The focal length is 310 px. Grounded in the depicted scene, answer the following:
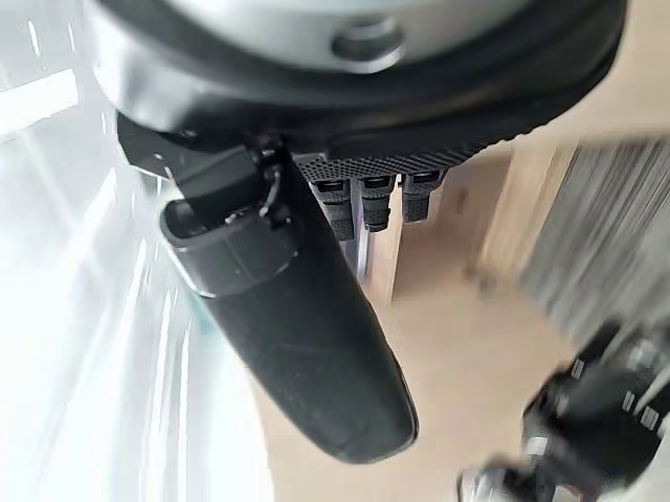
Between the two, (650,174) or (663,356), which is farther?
(650,174)

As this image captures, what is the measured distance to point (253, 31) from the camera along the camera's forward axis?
0.041 m

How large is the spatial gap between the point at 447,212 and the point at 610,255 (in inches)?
17.06

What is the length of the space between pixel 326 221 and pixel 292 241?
0.012 meters

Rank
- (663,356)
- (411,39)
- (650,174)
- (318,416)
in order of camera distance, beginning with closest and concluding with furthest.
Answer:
1. (411,39)
2. (318,416)
3. (663,356)
4. (650,174)

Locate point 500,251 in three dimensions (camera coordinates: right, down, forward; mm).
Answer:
(453, -24, 854)

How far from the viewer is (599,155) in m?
0.651

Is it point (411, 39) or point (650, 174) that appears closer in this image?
point (411, 39)

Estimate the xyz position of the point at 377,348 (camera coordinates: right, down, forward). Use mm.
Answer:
(10, 21, 74)

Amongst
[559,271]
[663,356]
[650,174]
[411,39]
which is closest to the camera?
[411,39]

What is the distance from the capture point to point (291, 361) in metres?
0.065

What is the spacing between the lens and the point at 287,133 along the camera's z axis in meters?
0.056

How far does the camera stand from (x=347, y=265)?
0.070 m

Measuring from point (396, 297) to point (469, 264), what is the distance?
0.270 metres

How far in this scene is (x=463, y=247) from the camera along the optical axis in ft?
3.200

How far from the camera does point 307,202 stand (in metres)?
0.061

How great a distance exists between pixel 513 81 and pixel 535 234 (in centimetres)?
88.7

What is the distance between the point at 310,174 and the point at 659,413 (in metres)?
0.353

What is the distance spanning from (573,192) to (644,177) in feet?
0.446

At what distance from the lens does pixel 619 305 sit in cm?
66.2

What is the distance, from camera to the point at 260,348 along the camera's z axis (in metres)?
0.064

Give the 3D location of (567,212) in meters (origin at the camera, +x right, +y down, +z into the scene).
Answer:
(0.543, -0.110, 0.731)

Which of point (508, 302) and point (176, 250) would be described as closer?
point (176, 250)
